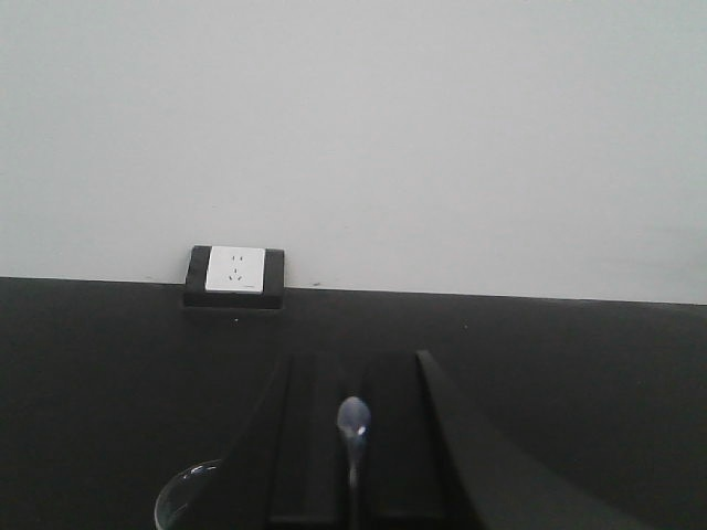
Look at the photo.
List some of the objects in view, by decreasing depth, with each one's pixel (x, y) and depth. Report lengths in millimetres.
- black white power socket: [217, 276], 833 mm
- clear glass bowl: [175, 497], 354 mm

